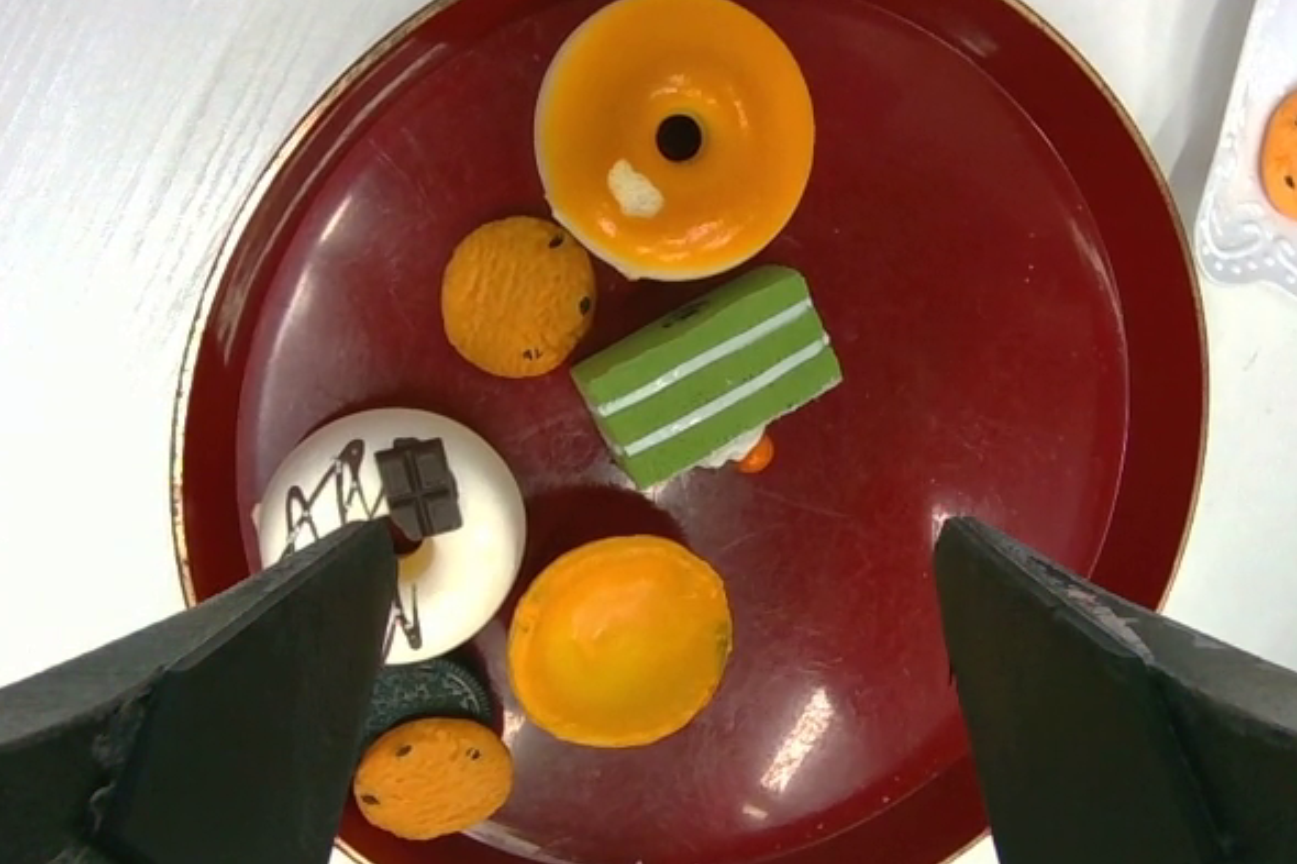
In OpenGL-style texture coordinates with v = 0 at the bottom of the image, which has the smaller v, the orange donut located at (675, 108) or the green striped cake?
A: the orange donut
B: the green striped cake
B
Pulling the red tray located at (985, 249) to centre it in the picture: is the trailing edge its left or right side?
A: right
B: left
A
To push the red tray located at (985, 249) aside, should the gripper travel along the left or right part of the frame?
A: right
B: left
A
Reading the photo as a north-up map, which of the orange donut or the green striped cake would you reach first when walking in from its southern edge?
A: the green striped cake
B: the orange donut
A
